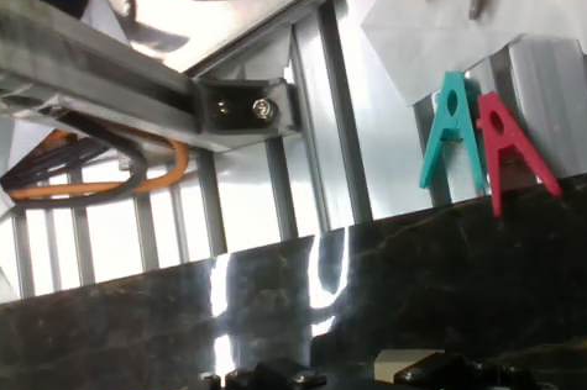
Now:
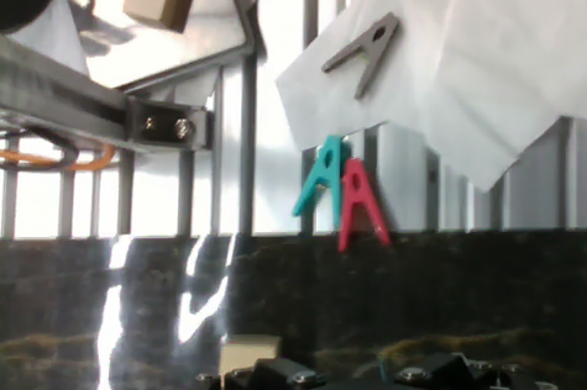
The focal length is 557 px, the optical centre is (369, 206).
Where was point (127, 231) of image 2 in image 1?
[223, 250]
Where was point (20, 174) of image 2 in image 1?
[89, 210]
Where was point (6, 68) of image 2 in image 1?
[18, 25]
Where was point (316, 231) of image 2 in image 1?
[455, 201]
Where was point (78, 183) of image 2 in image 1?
[155, 207]
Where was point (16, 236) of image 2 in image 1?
[98, 280]
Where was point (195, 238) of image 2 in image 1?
[305, 241]
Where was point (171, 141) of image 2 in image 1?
[252, 127]
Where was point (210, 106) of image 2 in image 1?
[290, 78]
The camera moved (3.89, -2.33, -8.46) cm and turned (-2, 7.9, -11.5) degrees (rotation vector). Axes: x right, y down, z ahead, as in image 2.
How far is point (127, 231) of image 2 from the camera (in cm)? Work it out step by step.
In image 1: (223, 250)
Lens distortion: small
With the camera's turn undone = (223, 250) rotated by (2, -7.9, 11.5) degrees = (134, 193)
Disparity in y = 193 - 231 = -38 px
Pixels from centre = 193 - 206 = -13 px
Depth = (focal length · move down - pixels from centre · move ahead) / disparity = (557 · (-2.33) - (-13) · (-8.46)) / (-38) = (-1297.81 - 109.98) / (-38) = -1407.79 / (-38) = 37.0 cm
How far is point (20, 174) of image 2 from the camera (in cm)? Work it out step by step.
In image 1: (89, 210)
Lens distortion: small
With the camera's turn undone = (89, 210) rotated by (2, -7.9, 11.5) degrees = (-8, 121)
Disparity in y = 121 - 174 = -53 px
Pixels from centre = 121 - 206 = -85 px
Depth = (focal length · move down - pixels from centre · move ahead) / disparity = (557 · (-2.33) - (-85) · (-8.46)) / (-53) = (-1297.81 - 719.1) / (-53) = -2016.91 / (-53) = 38.1 cm
